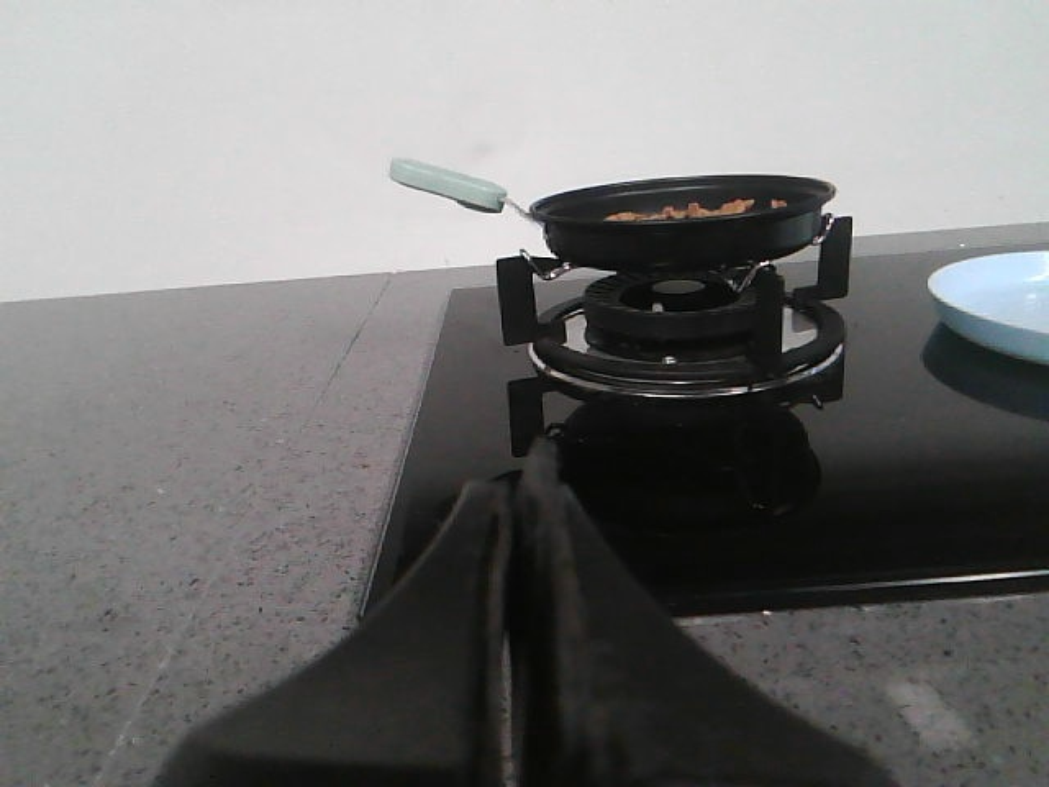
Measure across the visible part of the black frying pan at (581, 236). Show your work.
Physical span ≈ 14.0 cm
Edge pixels: (544, 232), (822, 215)
Span in the image = sqrt((822 - 544)^2 + (232 - 215)^2) = 279 px
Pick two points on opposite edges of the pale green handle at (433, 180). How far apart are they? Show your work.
Physical span ≈ 6.3 cm
Edge pixels: (391, 168), (504, 202)
Span in the image = sqrt((504 - 391)^2 + (202 - 168)^2) = 118 px
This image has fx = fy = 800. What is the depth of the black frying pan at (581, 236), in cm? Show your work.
Distance = focal length * physical span / span in the image = 800 * 14.0 / 279 = 40.1 cm
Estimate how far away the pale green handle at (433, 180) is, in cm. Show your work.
Distance = focal length * physical span / span in the image = 800 * 6.3 / 118 = 42.7 cm
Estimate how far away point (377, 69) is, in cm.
67.5
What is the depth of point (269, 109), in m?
0.683
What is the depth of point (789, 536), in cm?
28.1
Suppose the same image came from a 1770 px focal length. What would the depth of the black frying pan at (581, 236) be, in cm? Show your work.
Distance = focal length * physical span / span in the image = 1770 * 14.0 / 279 = 88.8 cm
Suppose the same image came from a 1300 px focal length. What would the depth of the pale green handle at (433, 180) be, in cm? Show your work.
Distance = focal length * physical span / span in the image = 1300 * 6.3 / 118 = 69.4 cm
